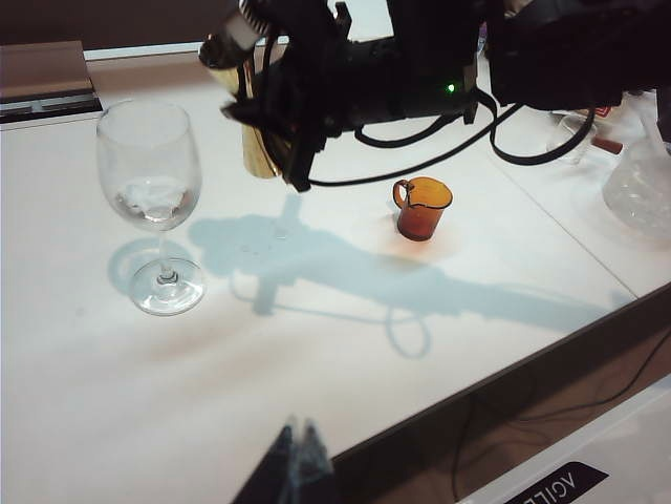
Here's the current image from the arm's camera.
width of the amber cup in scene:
6.1 cm
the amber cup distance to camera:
57.6 cm
